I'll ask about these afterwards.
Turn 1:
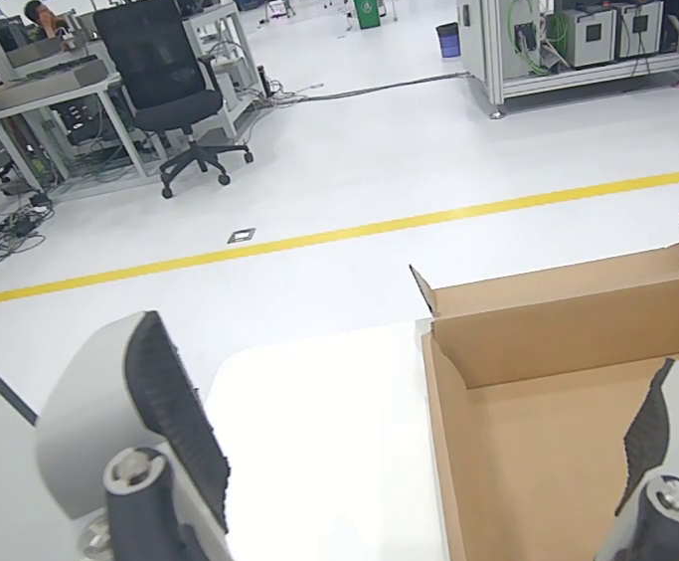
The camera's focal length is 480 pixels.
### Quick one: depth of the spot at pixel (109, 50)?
3.02 m

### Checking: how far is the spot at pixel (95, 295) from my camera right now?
2.27 m

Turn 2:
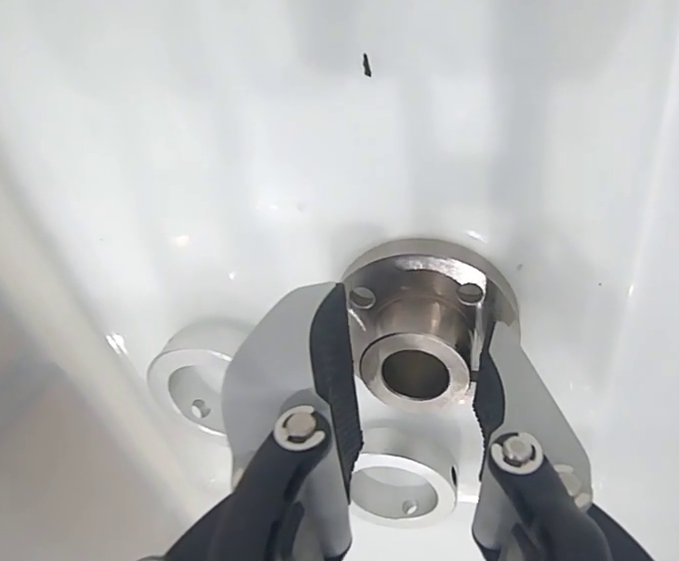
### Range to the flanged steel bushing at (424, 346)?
0.12 m

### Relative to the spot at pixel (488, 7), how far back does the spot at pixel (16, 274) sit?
0.08 m

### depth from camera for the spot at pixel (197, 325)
0.17 m

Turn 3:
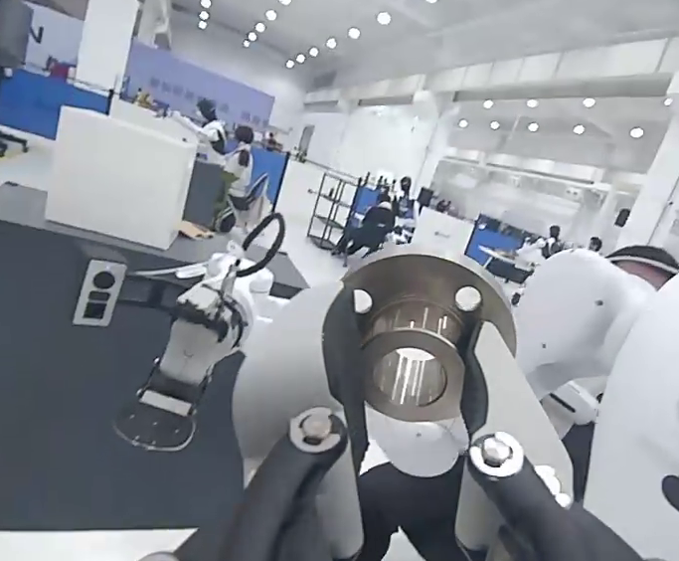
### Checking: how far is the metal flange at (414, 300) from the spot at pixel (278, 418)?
0.05 m

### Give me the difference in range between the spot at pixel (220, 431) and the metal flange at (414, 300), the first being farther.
1.16 m

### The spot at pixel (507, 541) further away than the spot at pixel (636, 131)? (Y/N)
N

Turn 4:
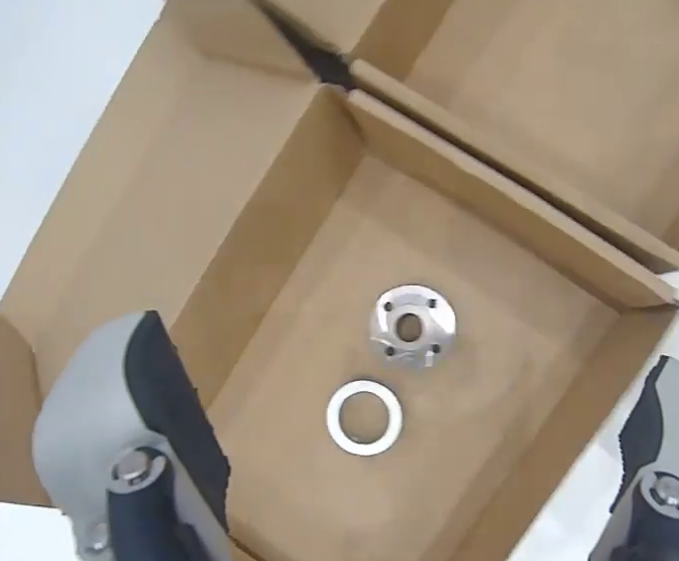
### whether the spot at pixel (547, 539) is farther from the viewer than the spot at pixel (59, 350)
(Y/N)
N

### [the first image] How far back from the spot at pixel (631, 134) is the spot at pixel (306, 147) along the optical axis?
0.92 m

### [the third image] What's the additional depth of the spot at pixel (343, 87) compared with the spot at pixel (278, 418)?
7.23 m

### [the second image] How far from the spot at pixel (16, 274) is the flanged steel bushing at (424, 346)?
0.14 m

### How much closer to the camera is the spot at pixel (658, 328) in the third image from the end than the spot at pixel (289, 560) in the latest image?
0.20 m

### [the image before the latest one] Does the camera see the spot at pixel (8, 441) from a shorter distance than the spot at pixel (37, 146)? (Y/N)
Y

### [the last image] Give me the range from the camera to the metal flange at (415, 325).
0.31 m

